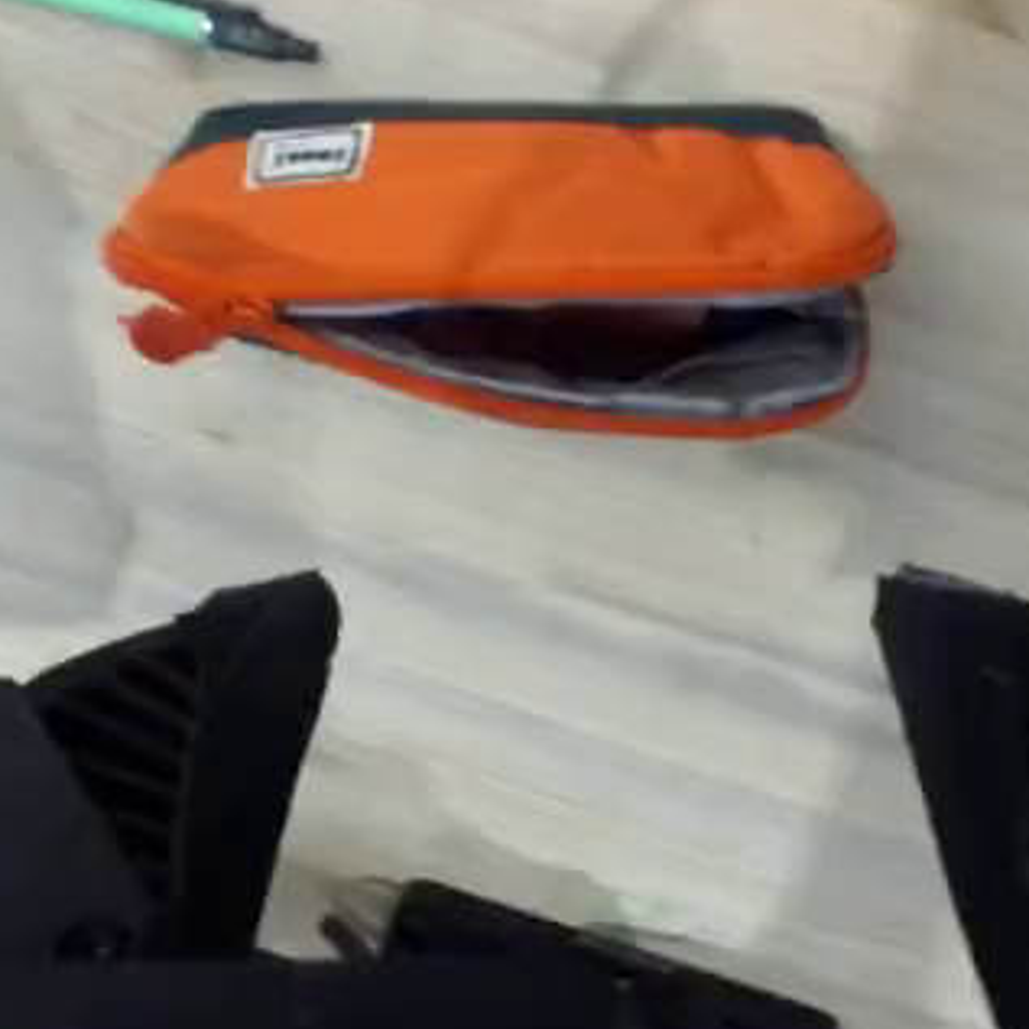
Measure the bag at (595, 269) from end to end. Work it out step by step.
Real size ≈ 22.2 cm
Opposite edges: (105, 264), (877, 273)
Apparent size = √((877 - 105)² + (273 - 264)²) = 772 px
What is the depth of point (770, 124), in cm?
35.8
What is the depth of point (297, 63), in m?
0.385
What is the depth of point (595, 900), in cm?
50.6
